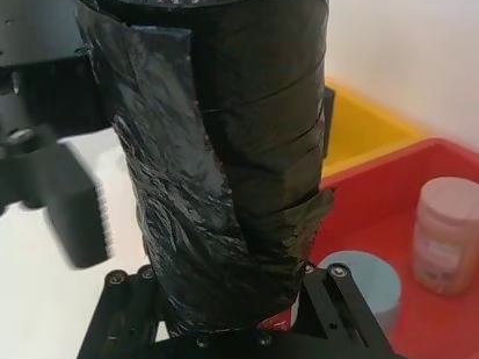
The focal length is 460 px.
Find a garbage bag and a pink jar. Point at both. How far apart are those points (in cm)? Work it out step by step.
Garbage bag: at (202, 18), depth ≈ 7.0 cm
Pink jar: at (457, 209), depth ≈ 31.8 cm
Gap across the image ≈ 19.0 cm
Depth gap = 31.8 - 7.0 = 24.8 cm
Distance = √(gap across the image² + depth gap²) = √(19.0² + 24.8²) = 31.2 cm
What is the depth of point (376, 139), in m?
0.47
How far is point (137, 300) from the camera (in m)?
0.13
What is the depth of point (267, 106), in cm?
8.2
